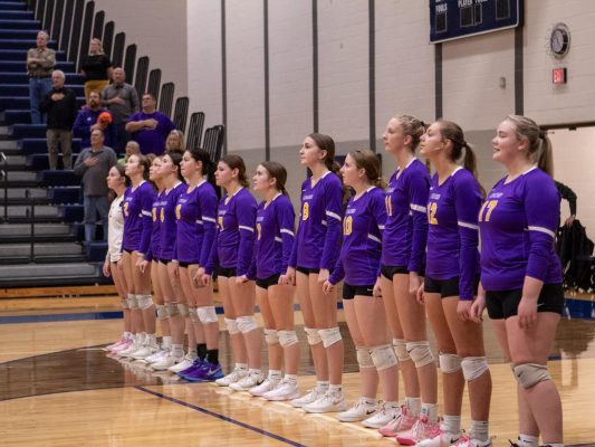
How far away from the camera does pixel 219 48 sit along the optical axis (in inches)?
943

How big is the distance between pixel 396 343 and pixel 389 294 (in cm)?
32

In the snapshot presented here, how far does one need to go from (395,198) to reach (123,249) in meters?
4.55

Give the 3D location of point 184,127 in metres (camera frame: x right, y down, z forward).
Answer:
(-1.93, -1.63, 19.33)

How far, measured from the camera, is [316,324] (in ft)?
24.2

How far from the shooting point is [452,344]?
5915mm

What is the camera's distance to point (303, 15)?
69.0 ft

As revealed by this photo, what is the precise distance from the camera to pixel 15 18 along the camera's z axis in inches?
946

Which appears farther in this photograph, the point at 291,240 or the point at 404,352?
the point at 291,240

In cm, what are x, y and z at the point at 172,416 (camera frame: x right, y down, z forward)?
(-80, 124, 727)

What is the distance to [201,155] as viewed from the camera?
896cm

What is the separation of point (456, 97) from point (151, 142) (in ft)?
15.1

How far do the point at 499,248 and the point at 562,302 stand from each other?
0.38m

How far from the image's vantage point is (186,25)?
82.4ft

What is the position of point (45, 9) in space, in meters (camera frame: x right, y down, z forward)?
(-5.31, -4.50, 23.77)

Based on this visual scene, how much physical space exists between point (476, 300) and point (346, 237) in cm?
153

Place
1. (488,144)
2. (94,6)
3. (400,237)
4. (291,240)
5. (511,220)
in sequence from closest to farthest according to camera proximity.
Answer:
1. (511,220)
2. (400,237)
3. (291,240)
4. (488,144)
5. (94,6)

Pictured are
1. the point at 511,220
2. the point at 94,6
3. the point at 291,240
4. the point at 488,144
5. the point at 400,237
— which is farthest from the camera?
the point at 94,6

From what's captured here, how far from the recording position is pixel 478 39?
16343 mm

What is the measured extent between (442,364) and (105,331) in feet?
22.3

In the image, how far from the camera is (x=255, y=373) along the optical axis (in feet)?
27.1

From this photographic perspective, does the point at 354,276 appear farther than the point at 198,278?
No

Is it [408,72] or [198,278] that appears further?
[408,72]
